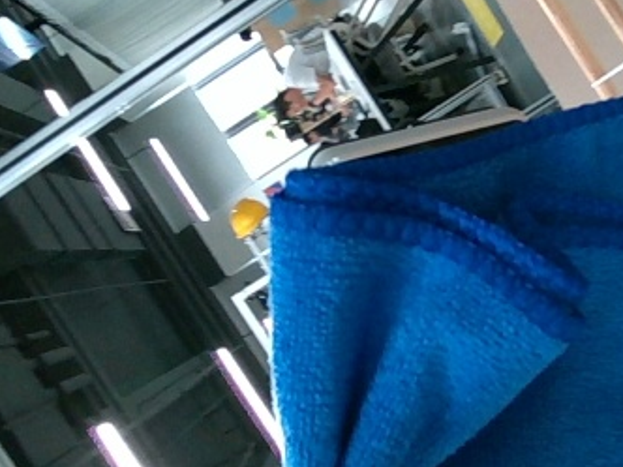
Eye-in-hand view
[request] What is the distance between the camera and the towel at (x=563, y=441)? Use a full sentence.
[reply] Relative to the camera, the towel at (x=563, y=441) sits at a depth of 15.7 cm.
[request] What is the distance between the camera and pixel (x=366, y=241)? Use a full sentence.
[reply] Relative to the camera, pixel (x=366, y=241) sits at a depth of 14.0 cm.
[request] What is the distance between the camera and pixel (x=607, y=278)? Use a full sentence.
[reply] Relative to the camera, pixel (x=607, y=278) sits at a depth of 16.0 cm.
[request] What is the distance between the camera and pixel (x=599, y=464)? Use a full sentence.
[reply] Relative to the camera, pixel (x=599, y=464) sits at a depth of 15.6 cm.
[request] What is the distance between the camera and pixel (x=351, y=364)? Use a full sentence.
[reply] Relative to the camera, pixel (x=351, y=364) sits at a depth of 14.3 cm.
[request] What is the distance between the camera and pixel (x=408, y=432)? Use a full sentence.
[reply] Relative to the camera, pixel (x=408, y=432) sits at a depth of 14.2 cm.
